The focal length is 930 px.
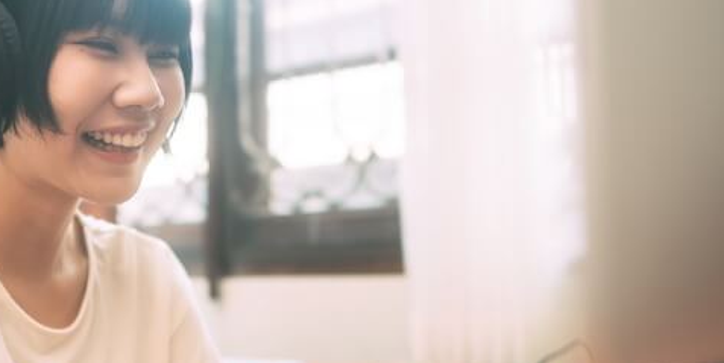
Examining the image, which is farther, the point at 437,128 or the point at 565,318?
the point at 437,128

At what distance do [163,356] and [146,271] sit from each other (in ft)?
0.33

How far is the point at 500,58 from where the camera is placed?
4.84ft

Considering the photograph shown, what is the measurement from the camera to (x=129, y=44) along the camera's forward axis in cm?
81

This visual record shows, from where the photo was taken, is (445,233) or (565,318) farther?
(445,233)

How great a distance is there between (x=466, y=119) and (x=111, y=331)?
78 centimetres

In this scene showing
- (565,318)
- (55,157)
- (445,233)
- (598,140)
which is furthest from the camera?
(445,233)

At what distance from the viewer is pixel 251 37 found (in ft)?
6.67

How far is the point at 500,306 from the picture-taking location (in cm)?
148

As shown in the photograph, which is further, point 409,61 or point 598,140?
point 409,61

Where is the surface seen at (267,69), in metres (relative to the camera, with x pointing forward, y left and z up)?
(2.02, 0.20, 0.24)

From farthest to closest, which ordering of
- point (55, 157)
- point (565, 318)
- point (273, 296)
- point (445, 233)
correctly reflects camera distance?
point (273, 296)
point (445, 233)
point (565, 318)
point (55, 157)

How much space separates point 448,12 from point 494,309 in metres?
0.48

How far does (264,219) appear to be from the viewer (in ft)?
6.33

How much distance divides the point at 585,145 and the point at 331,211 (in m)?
1.59

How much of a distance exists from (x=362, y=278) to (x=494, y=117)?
0.42 metres

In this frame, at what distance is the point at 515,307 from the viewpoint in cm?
147

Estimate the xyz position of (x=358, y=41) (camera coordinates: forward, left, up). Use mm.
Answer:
(1876, 9, 274)

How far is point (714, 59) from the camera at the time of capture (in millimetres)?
270

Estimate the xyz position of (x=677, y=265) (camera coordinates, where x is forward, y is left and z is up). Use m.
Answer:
(0.26, -0.09, -0.02)

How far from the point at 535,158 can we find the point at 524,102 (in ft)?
0.29

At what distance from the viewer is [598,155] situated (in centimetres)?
26

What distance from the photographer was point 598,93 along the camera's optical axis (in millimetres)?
254
